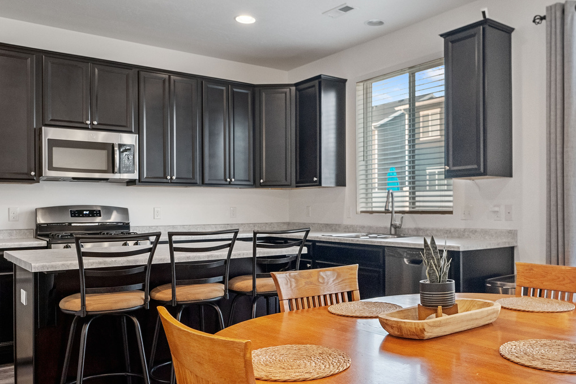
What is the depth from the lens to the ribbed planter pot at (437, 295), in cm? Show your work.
Edge pixels: (419, 293), (455, 293)
Actual size across the view ≈ 11.8 cm
Size in the image = 455 − 419 = 36 px
Focal length ≈ 540 px
Depth = focal length × actual size / size in the image = 540 × 11.8 / 36 = 177.0 cm
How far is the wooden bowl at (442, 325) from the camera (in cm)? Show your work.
Edge pixels: (382, 327), (500, 307)
Actual size across the view ≈ 37.3 cm
Size in the image = √((500 − 382)² + (327 − 307)²) = 120 px
Depth = focal length × actual size / size in the image = 540 × 37.3 / 120 = 167.8 cm
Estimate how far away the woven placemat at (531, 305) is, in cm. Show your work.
Edge pixels: (497, 302), (575, 306)
Actual size across the view ≈ 30.4 cm
Size in the image = √((575 − 497)² + (306 − 302)²) = 78 px
Depth = focal length × actual size / size in the image = 540 × 30.4 / 78 = 210.5 cm
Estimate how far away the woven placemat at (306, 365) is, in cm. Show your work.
Edge pixels: (251, 362), (350, 362)
Actual size across the view ≈ 25.0 cm
Size in the image = 350 − 251 = 99 px
Depth = focal length × actual size / size in the image = 540 × 25.0 / 99 = 136.4 cm
